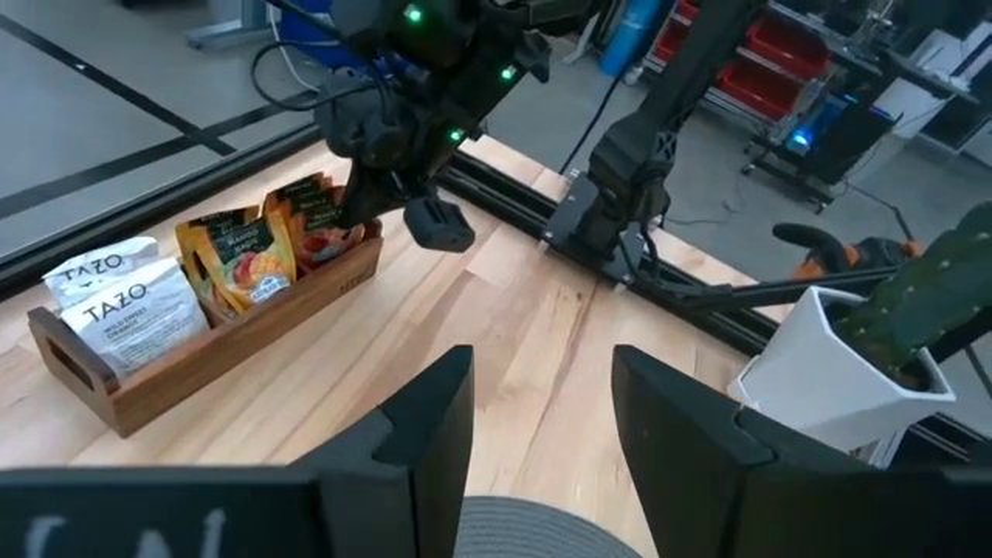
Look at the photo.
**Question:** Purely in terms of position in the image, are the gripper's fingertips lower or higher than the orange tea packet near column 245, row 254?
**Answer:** Lower.

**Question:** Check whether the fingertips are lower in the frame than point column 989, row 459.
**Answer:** No.

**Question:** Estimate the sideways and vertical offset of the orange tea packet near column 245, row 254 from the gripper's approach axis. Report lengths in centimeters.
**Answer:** 20.5 cm left, then 5.4 cm down.

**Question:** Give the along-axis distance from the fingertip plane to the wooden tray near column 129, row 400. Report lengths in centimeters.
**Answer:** 16.7 cm.

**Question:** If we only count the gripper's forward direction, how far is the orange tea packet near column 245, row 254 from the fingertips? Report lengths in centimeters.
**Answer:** 26.8 cm.

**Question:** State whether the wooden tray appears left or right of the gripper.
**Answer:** Left.

